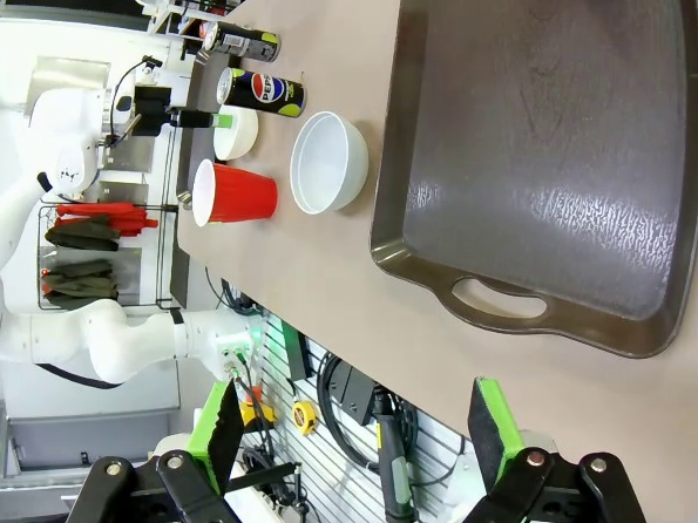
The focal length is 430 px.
<question>Any idea how far the surface at 70,122 is from the surface at 575,93? Answer in cm. Return JSON.</question>
<answer>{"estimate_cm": 65.8}</answer>
<question>Give the depth of the surface at 612,445 relative to the camera. Answer in cm. Return JSON.</question>
<answer>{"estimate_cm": 24.0}</answer>
<question>Measure the straight-line distance from the surface at 505,222 to the surface at 94,402. Answer in cm. Return JSON.</question>
<answer>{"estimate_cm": 462.4}</answer>
<question>Guess how far the surface at 126,333 is from the lens. Answer in cm. Return JSON.</question>
<answer>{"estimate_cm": 85.4}</answer>
<question>What's the camera depth reading for the surface at 575,93? Answer in cm. Return JSON.</question>
<answer>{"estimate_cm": 26.3}</answer>
<question>Tell me the distance from the viewpoint to the surface at 505,222. Answer in cm. Return JSON.</question>
<answer>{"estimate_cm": 31.8}</answer>
<question>what depth is the surface at 399,223 at
Answer in cm. Return JSON.</question>
<answer>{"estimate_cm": 41.0}</answer>
<question>The surface at 94,402 closer than 210 centimeters to the lens? Return JSON.</question>
<answer>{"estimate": false}</answer>
